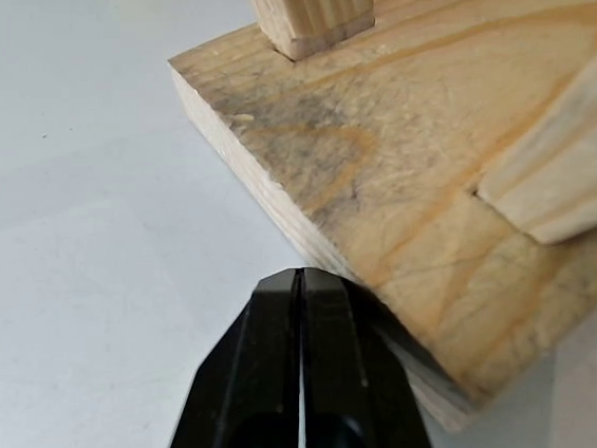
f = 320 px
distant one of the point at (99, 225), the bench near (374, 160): the point at (99, 225)
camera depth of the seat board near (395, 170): 0.092 metres
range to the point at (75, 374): 0.093 metres
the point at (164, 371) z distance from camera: 0.093 metres
